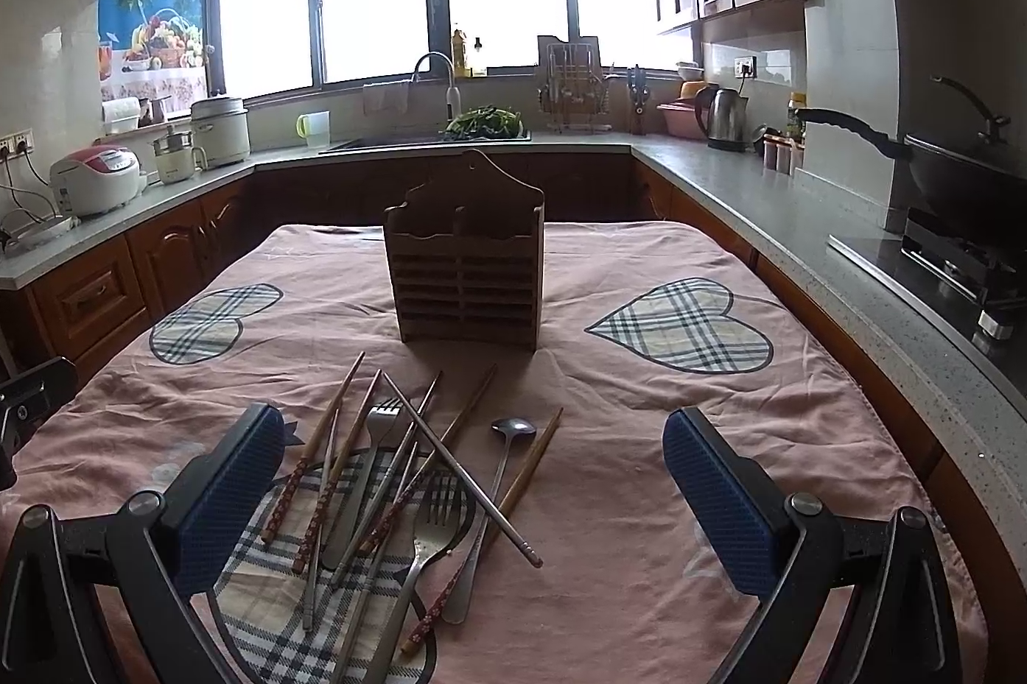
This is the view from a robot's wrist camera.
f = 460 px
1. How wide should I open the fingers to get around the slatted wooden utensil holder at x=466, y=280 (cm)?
around 15.1 cm
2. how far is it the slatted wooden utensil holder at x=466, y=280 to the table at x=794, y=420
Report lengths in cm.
around 32.9 cm
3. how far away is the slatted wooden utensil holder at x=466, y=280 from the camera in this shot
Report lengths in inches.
around 17.0 in
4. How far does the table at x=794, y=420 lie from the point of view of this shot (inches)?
around 11.7 in
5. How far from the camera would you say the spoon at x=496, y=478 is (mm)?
around 289 mm
